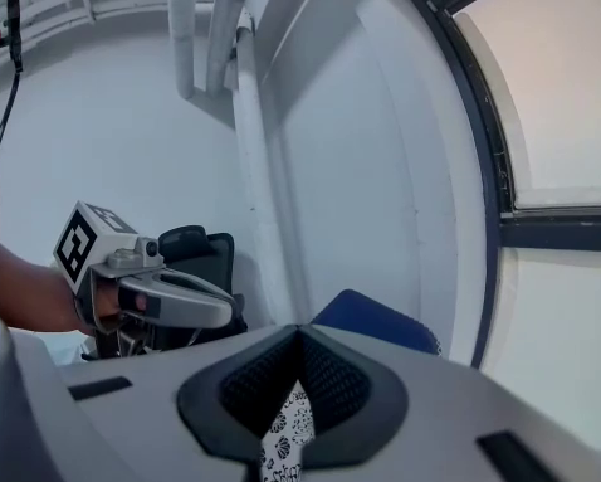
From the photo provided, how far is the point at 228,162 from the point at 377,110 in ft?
3.23

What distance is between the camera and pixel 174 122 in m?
0.93

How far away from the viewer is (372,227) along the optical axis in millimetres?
521

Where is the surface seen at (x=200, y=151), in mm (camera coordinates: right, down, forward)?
(-618, -550, 1024)

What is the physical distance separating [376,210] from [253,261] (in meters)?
0.93

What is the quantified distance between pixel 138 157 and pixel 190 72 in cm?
58.7

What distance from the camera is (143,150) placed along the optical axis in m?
0.87

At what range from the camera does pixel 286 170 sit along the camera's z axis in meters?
0.94

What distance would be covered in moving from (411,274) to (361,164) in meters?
0.33

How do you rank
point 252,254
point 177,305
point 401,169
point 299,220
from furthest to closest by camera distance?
point 252,254, point 299,220, point 401,169, point 177,305

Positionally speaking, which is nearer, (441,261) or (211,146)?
(441,261)

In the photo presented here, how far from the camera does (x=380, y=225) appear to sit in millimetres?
494

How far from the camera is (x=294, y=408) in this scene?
1.528 ft

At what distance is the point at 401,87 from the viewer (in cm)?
31.0

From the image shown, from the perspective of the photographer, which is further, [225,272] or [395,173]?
[225,272]

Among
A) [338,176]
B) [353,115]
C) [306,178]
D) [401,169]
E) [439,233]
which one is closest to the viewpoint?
[439,233]

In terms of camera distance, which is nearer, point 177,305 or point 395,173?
point 177,305

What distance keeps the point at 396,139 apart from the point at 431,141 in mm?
98

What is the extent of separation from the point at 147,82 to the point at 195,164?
2.285 ft

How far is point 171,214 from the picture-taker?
38.60 inches

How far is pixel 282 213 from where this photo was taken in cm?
97.7

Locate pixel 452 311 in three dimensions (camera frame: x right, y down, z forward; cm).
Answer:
(31.8, 15.0, 32.8)

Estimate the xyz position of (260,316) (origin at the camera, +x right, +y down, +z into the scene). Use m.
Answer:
(-0.276, 0.532, 1.274)
